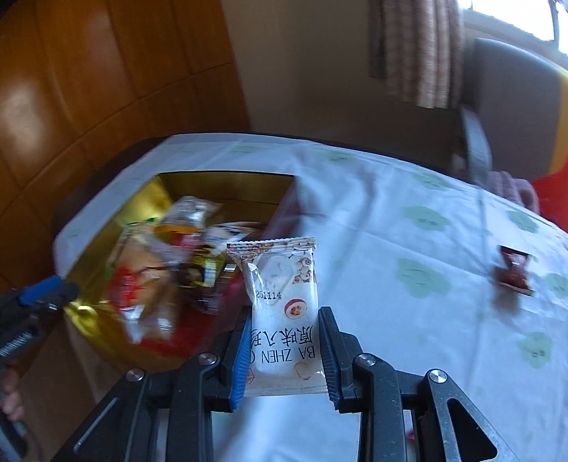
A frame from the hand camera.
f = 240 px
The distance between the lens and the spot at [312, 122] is 57.9 in.
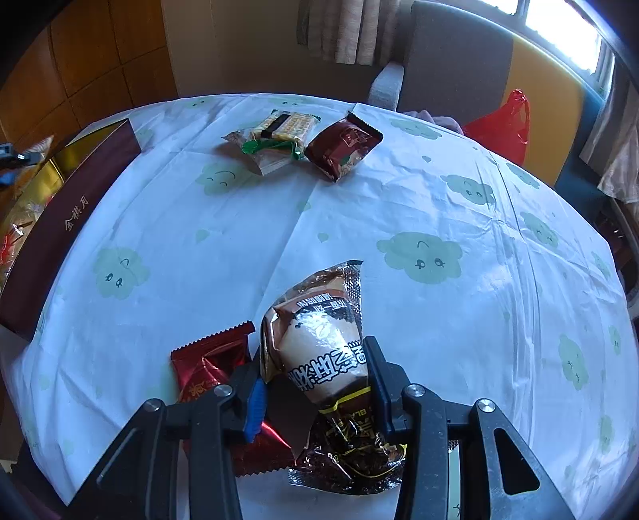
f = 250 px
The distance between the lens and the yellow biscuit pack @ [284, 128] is 7.6 in.
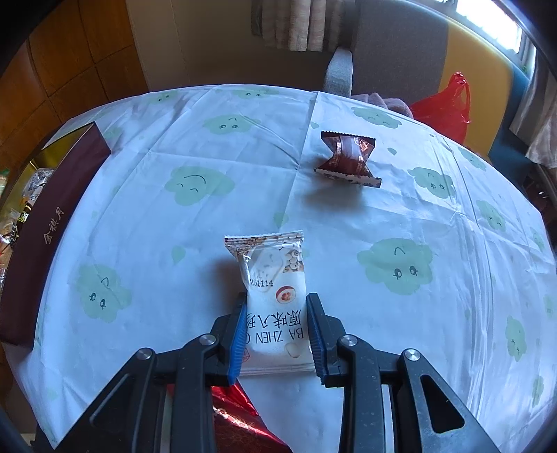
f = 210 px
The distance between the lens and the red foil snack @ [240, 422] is 2.9 in.
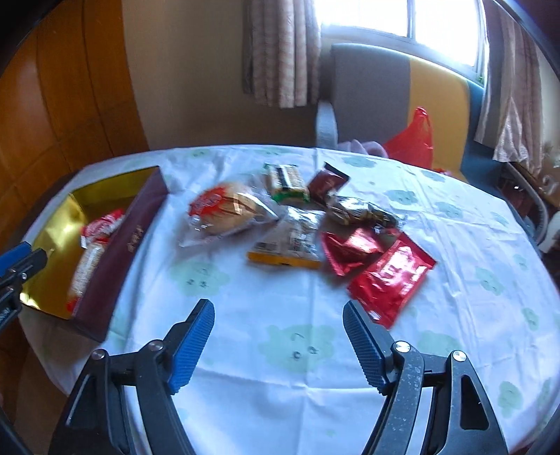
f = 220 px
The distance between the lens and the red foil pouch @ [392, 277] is 7.9 in.
